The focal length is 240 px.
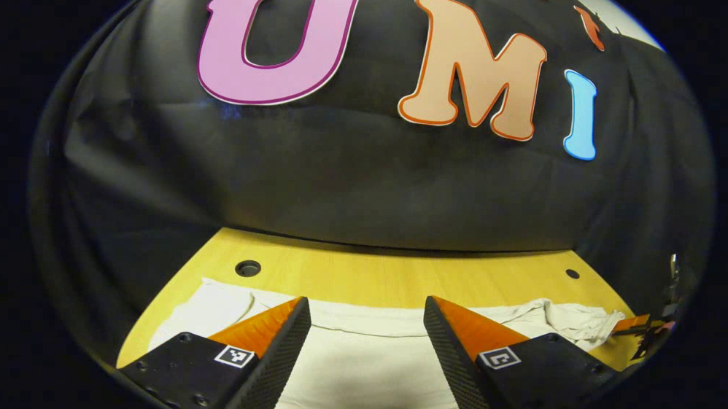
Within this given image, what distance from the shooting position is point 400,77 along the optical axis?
1.040 feet

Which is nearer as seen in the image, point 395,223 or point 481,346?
point 481,346

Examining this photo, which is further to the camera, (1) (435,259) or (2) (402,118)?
(1) (435,259)

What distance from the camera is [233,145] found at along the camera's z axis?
37.0cm

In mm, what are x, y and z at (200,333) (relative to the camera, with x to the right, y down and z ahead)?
(-242, 217, 229)

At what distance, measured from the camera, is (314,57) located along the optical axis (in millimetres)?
287

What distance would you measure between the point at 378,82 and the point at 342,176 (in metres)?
0.195

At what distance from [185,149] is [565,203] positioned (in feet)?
3.028

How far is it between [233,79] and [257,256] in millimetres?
402

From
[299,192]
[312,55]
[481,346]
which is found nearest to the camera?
[481,346]

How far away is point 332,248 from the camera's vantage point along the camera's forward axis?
527 millimetres

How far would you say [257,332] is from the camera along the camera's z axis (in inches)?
3.62

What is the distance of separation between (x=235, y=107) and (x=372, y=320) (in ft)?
1.527

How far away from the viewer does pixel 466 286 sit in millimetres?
434

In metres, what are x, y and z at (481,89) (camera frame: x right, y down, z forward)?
(0.206, -0.231, 0.327)

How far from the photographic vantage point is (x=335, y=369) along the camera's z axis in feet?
0.776

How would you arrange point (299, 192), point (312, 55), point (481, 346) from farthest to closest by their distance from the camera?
point (299, 192) → point (312, 55) → point (481, 346)

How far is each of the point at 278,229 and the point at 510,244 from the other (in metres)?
0.579

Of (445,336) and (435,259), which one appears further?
(435,259)

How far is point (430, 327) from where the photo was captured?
0.124m

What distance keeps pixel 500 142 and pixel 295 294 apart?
0.502m

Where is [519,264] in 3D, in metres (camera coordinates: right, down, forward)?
(0.417, 0.184, 0.507)

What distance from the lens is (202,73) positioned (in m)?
0.277
